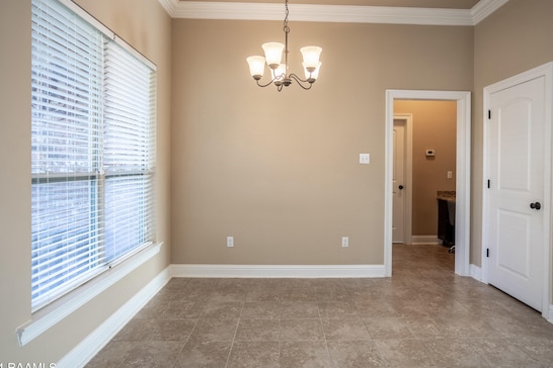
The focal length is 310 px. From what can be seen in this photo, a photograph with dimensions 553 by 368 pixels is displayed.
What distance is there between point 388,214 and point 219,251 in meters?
1.99

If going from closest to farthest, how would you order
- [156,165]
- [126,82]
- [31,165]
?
[31,165] → [126,82] → [156,165]

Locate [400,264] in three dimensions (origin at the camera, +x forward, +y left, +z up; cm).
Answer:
(404, -164, -106)

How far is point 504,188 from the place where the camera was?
300 cm

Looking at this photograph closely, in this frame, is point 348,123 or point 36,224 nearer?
point 36,224

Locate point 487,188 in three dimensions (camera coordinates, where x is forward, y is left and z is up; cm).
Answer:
(325, -230, -5)

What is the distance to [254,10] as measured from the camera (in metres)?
3.35

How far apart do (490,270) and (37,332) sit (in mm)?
3855

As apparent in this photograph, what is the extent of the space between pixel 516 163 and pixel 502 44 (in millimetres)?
1223

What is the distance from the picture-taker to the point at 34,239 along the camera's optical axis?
1657 millimetres

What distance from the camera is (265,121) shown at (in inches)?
137

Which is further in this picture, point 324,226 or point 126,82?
point 324,226

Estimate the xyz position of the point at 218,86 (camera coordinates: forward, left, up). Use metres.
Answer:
(3.46, 0.65, 1.11)

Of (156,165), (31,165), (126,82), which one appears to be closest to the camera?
(31,165)

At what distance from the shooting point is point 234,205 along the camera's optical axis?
3.56 meters

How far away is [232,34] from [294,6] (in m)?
0.75

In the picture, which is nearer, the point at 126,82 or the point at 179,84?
the point at 126,82

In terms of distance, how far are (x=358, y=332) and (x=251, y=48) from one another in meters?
3.00

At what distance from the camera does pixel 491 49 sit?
314cm

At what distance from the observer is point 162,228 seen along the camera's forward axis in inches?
131

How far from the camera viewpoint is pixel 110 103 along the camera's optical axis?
231 centimetres

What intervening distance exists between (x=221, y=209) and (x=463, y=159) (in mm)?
2864

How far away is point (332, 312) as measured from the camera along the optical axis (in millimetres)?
2697
